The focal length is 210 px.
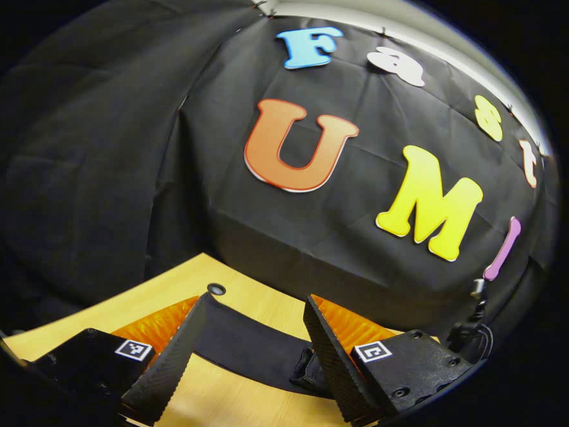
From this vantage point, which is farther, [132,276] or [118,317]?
[132,276]

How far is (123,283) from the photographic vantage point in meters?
0.534

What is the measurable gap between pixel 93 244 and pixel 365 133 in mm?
951

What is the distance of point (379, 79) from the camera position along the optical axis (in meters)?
0.531

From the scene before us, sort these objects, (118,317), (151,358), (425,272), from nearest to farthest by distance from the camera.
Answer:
(151,358), (118,317), (425,272)

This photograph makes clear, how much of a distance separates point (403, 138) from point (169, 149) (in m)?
0.749

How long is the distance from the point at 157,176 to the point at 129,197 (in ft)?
0.411

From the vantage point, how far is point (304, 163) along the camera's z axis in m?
0.578

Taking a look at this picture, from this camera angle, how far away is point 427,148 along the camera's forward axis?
1.639ft

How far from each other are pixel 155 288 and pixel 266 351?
0.995 ft

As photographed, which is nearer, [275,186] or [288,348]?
[288,348]

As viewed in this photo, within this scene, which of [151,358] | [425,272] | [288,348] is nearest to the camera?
[151,358]

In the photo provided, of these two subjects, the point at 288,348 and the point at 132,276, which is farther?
the point at 132,276

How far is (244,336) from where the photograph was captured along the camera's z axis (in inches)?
14.36

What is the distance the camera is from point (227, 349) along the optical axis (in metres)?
0.313

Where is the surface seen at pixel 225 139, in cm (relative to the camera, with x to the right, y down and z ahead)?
(-17.7, -26.5, 58.4)

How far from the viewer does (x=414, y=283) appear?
501 mm

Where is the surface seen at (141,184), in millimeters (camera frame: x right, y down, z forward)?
(-452, -108, 533)

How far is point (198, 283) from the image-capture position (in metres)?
0.487

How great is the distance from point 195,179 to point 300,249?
15.85 inches

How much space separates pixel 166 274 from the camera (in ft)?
1.494

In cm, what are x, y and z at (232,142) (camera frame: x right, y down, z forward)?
(-15.6, -25.3, 59.3)

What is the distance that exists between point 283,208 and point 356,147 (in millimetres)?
299
